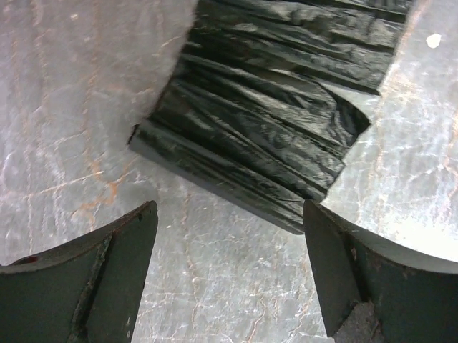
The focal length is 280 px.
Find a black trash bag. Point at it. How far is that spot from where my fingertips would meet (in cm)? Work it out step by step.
Where the fingertips would meet: at (229, 209), depth ≈ 14.9 cm
Black trash bag: at (245, 123), depth ≈ 17.2 cm
Ahead = object depth - fingertip depth = 17.2 - 14.9 = 2.3 cm
Right of the fingertips ≈ 1.0 cm
Down from the fingertips ≈ -5.0 cm
Total distance = sqrt(ahead^2 + right^2 + down^2) = sqrt(2.3^2 + 1.0^2 + (-5.0)^2) = 5.6 cm
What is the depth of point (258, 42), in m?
0.159
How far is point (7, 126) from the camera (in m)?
0.174
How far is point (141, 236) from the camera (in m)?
0.123
